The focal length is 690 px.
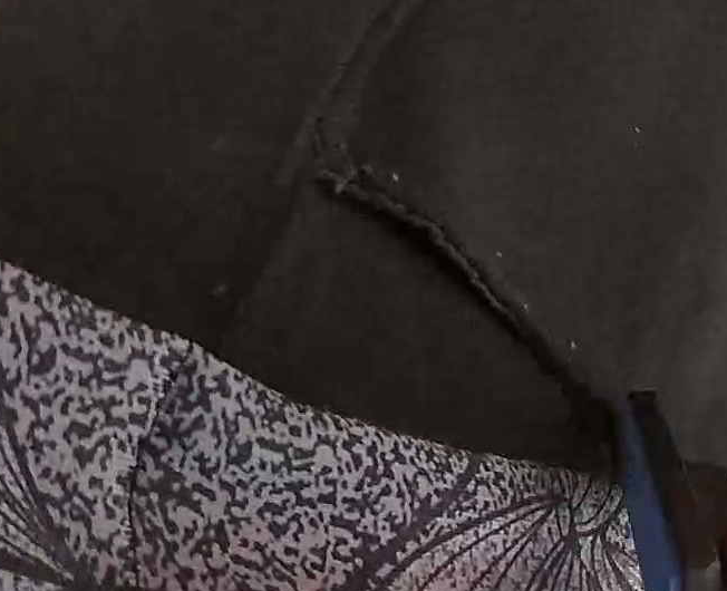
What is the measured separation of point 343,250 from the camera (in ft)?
0.369

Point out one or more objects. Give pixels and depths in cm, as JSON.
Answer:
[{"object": "grey speckled leaf-print waistband", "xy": [164, 511], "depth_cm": 9.8}, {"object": "pants", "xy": [498, 54], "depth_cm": 12.0}]

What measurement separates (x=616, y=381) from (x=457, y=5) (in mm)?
79

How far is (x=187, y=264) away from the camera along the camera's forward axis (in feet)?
0.339

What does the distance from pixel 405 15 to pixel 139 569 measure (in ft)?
0.331

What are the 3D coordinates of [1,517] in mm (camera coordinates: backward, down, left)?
(-86, 32, 54)

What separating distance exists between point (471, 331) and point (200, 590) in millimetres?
64

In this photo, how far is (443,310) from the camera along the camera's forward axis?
11.8 centimetres

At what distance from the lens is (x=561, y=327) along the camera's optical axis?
4.89 inches

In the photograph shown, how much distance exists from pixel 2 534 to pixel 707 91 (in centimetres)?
16.2

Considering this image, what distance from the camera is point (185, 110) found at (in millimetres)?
102

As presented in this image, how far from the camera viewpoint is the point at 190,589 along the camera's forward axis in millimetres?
97

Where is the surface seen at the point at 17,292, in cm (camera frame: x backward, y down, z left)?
(-9.2, 0.1, 5.1)

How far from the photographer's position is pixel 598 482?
0.128 metres

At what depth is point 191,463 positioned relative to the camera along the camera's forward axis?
0.329 feet
